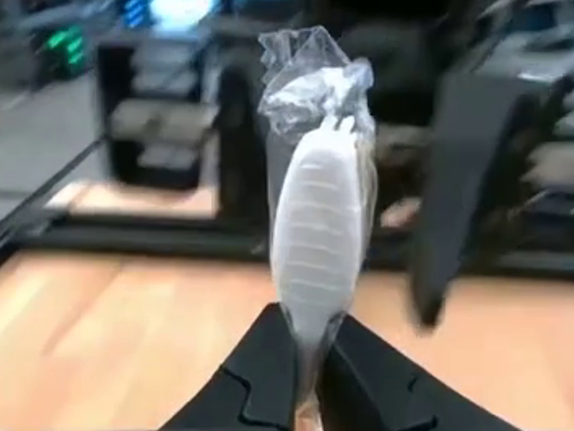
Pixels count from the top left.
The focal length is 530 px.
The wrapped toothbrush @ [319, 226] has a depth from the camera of 8.9 centimetres.
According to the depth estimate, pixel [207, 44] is 17.0 centimetres from the camera.
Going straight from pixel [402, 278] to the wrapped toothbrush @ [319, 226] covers 45.9 centimetres.
